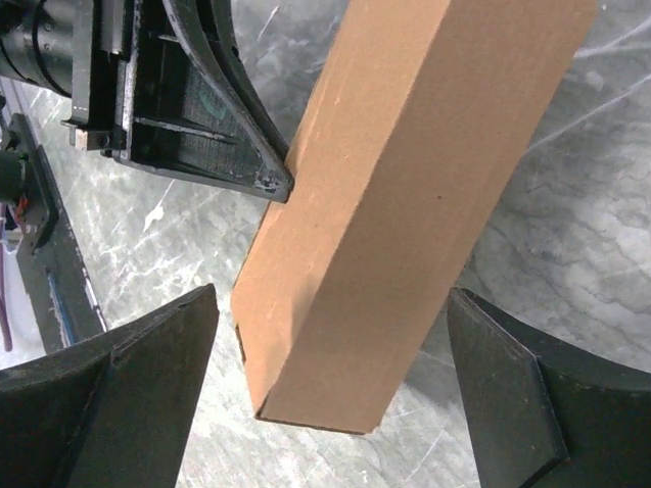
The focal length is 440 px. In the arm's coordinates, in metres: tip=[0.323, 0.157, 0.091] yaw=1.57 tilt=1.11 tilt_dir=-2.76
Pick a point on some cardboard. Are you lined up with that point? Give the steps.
Cardboard: at (445, 70)
Where the gripper would land, going straight down: (332, 298)
Offset right in the image ~ 0.044 m
Offset up in the image ~ 0.066 m
Image right, in the arm's axes = (cos(yaw), sin(yaw)) = (cos(1.57), sin(1.57)) = (0.001, 1.000)
Image up, in the arm's axes = (-sin(yaw), cos(yaw)) = (-1.000, 0.001)
Move = offset right * image right + offset up * image up = 0.044 * (0.001, 1.000) + 0.066 * (-1.000, 0.001) = (-0.066, 0.044) m
Goal = tip + move = (0.323, 0.157) + (-0.066, 0.044) = (0.257, 0.201) m
Length of the move = sqrt((-0.066)**2 + 0.044**2) = 0.079 m
Lined up (within 0.02 m)? 0.079 >= 0.02, so no
